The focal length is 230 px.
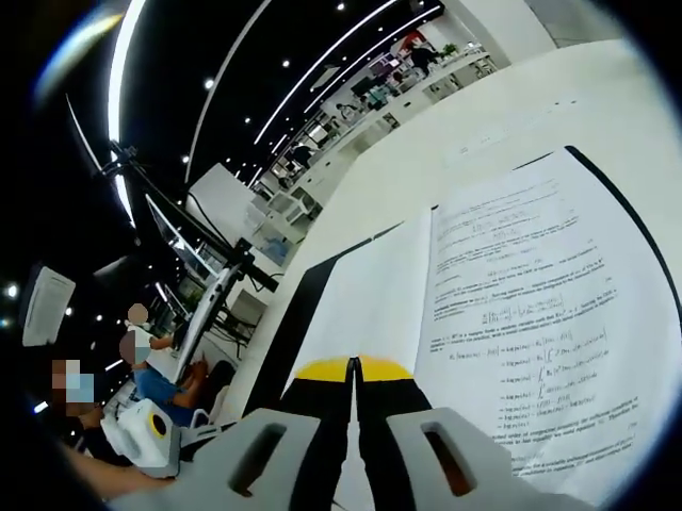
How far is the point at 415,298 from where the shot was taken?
183mm

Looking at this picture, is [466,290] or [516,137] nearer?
[466,290]

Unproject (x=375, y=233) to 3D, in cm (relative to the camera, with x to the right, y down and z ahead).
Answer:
(3.9, -4.0, 33.6)

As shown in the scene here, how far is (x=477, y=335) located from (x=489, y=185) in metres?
0.160

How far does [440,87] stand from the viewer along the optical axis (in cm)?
295.1

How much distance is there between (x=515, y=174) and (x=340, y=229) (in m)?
0.350

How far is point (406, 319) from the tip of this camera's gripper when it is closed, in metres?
0.067

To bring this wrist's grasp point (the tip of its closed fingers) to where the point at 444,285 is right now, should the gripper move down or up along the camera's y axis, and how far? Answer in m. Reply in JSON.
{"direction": "up", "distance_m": 0.042}

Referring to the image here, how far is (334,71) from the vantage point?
4.360 meters

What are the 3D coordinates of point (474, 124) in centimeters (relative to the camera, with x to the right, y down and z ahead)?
(24.0, -26.3, 32.6)

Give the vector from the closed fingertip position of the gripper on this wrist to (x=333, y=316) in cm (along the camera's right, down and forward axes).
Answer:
(-2.5, 0.8, 14.6)

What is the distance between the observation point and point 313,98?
188.42 inches

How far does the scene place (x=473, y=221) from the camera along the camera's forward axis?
0.182 metres

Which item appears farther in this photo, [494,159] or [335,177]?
[335,177]

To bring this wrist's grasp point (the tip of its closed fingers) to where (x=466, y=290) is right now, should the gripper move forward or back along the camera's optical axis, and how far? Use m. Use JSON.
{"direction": "forward", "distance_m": 0.022}

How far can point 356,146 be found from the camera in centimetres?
261.4

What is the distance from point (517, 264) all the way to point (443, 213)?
0.114m

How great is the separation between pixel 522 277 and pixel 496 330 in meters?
0.040

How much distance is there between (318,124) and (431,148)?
5760 mm

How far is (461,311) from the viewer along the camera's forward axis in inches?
5.50

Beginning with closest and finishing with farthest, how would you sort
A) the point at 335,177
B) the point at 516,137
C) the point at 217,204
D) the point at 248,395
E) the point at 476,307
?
the point at 476,307
the point at 516,137
the point at 248,395
the point at 335,177
the point at 217,204

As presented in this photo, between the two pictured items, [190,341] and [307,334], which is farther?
[190,341]

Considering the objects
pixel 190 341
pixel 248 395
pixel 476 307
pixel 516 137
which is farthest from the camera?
pixel 190 341

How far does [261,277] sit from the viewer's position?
59.1cm

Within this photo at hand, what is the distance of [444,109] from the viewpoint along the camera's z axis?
535mm

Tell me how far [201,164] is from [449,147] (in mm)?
4829

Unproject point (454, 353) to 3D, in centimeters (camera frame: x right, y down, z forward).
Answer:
(6.6, 6.0, 12.3)
